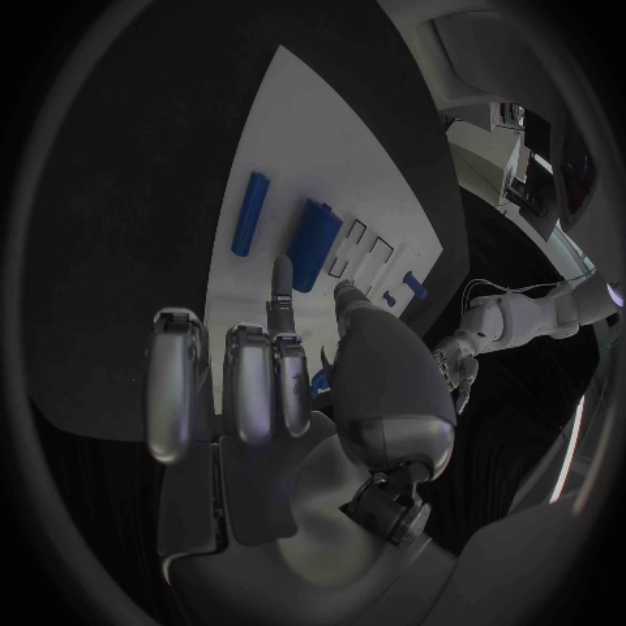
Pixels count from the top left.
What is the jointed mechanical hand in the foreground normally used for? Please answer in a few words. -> Grasping and manipulating objects
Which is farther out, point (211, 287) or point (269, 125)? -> point (211, 287)
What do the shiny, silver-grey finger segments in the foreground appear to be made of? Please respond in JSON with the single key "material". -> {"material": "metal"}
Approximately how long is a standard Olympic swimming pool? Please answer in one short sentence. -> A standard Olympic swimming pool is 50 metres long.
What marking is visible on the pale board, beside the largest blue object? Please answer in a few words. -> Dark rectangular outlines
